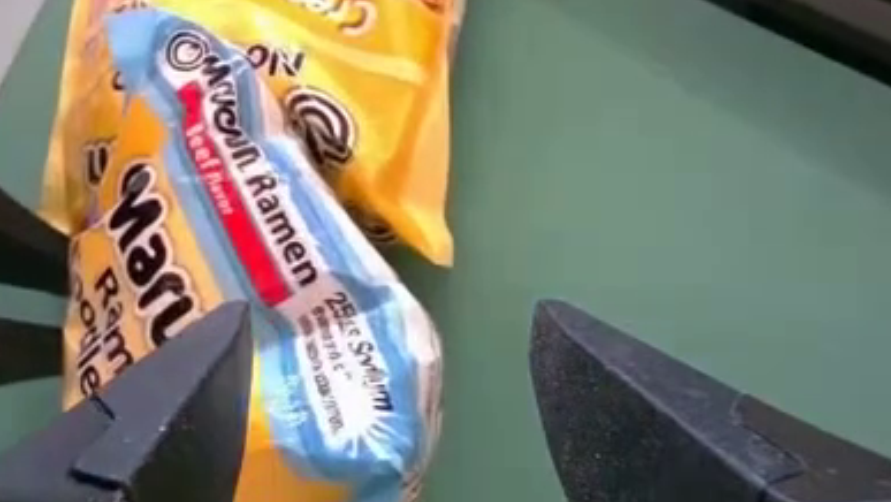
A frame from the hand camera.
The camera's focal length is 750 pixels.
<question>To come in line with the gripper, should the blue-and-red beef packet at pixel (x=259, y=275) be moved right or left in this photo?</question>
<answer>right</answer>
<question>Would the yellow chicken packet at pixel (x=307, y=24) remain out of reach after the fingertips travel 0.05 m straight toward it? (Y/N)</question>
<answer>Y</answer>
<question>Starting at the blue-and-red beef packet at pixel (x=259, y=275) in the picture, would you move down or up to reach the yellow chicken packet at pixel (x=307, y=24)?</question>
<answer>up</answer>
